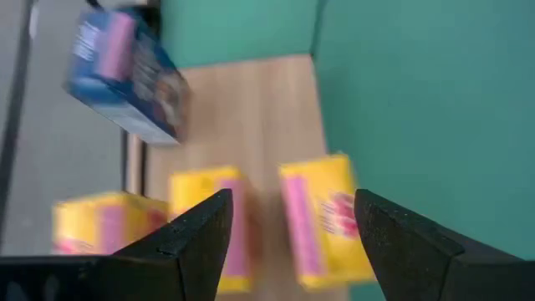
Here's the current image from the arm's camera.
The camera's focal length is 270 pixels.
Please estimate how far the yellow boxes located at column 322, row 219 lies ahead of the gripper tips along its pointing axis. [metres] Round it. 0.03 metres
In the wrist view, how should the gripper be shifted to sit in line with the yellow boxes, in metres? Round it. 0.02 metres right, then 0.03 metres down
